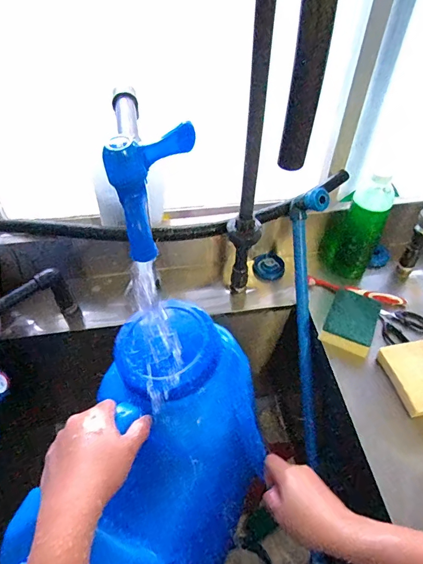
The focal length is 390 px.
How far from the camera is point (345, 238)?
0.670 meters

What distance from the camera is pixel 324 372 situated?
656mm

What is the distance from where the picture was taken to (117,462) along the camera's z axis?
0.349m

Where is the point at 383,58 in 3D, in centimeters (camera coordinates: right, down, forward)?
(26.6, -34.6, 59.9)

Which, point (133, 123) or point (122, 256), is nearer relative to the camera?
point (133, 123)

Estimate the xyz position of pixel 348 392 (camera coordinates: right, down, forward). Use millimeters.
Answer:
(198, 159, 573)

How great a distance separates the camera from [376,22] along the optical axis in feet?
1.818

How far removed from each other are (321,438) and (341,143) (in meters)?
0.508

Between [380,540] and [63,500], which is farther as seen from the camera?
[380,540]

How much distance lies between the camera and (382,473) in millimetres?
506

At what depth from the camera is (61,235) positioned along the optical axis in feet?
2.069

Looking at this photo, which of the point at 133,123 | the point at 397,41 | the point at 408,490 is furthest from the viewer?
the point at 397,41

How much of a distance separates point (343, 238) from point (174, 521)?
492mm

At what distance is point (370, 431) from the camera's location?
53.8 centimetres

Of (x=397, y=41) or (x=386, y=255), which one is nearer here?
(x=397, y=41)

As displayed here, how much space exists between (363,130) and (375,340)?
0.357m

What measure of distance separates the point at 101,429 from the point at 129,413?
0.151 feet

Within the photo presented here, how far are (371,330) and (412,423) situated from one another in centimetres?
14.1

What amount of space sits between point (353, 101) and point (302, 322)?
0.375 metres

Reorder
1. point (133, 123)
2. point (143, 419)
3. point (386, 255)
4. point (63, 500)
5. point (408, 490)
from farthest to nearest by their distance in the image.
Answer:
point (386, 255) → point (408, 490) → point (143, 419) → point (133, 123) → point (63, 500)

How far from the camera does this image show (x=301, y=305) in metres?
0.662

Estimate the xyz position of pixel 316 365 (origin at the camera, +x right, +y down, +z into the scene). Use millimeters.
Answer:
(177, 139, 664)

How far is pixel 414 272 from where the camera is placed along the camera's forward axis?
724 millimetres
